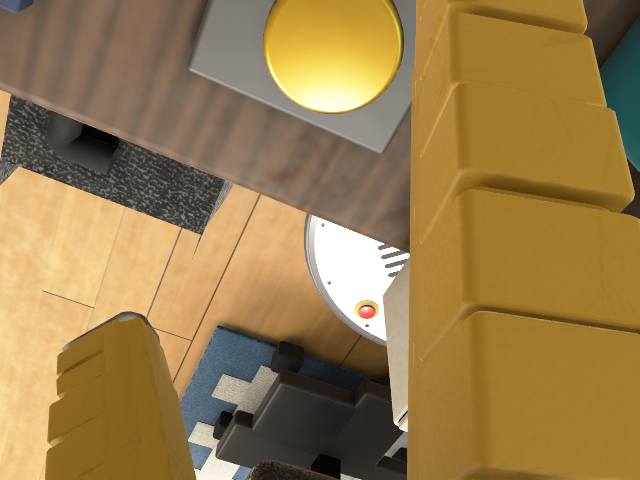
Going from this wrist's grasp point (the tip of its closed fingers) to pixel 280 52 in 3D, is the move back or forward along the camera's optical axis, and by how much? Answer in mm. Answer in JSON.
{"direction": "forward", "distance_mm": 152}

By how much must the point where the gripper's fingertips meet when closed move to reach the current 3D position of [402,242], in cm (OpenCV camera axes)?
(5.1, -0.3, 32.3)

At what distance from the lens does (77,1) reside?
0.368m

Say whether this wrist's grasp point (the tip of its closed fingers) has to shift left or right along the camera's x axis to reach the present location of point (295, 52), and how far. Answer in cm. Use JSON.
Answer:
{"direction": "left", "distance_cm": 2.5}

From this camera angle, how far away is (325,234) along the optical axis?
1.055 meters

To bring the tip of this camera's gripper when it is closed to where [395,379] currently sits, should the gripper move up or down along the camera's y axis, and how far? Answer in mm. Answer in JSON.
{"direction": "down", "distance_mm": 91}

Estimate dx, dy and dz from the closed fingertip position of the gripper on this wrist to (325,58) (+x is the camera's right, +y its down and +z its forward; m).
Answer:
(-0.010, -0.095, 0.153)

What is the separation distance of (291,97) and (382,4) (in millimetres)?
64

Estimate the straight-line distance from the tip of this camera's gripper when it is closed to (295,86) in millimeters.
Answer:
183

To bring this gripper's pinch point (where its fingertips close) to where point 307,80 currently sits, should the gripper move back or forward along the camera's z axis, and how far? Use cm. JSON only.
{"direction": "forward", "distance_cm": 15.9}

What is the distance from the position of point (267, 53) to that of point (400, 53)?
0.066m

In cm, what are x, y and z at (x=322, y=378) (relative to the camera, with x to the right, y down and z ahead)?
(0.7, 37.4, 159.8)

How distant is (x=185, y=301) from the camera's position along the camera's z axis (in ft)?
4.855

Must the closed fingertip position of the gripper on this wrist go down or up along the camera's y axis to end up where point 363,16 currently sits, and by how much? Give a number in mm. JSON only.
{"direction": "up", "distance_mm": 111}

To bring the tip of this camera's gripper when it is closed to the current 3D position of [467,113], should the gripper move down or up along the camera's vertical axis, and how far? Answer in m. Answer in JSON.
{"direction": "up", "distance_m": 0.017}

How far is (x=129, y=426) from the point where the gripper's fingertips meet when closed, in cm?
6.4

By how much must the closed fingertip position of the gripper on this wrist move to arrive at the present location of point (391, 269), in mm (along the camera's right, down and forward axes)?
(119, 50, 955)

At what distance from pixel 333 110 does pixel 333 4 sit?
0.053 m

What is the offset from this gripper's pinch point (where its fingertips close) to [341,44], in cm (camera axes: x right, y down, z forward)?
(-0.3, -10.0, 14.9)

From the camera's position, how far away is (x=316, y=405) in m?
1.477
